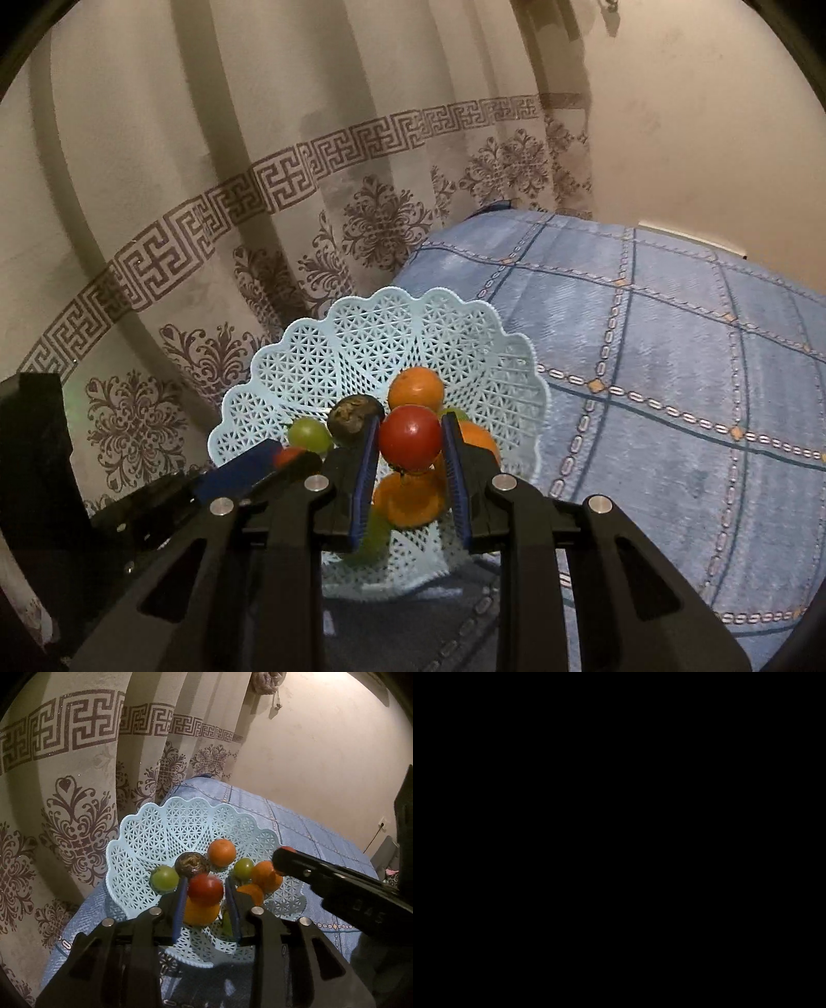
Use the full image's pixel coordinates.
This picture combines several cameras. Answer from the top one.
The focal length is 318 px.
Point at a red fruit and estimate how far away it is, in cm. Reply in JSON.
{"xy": [409, 438], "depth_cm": 11.1}
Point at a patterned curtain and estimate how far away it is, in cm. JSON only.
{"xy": [206, 206], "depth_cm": 23.8}
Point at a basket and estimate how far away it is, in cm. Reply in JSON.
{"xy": [311, 351], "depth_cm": 25.8}
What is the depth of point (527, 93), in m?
0.439
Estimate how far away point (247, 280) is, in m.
0.299
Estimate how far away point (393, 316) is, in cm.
25.6
